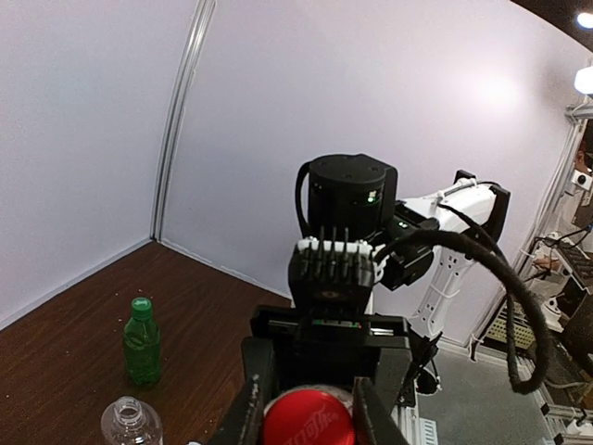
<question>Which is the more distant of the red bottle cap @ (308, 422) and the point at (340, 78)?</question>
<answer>the point at (340, 78)</answer>
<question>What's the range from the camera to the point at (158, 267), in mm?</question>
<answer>746 millimetres</answer>
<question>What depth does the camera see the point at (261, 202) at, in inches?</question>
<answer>31.8 inches</answer>
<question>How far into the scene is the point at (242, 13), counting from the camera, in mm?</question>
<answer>673 millimetres</answer>
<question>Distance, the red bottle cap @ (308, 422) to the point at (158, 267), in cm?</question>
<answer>76.8 centimetres</answer>
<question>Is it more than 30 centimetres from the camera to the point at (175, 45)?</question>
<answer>yep</answer>
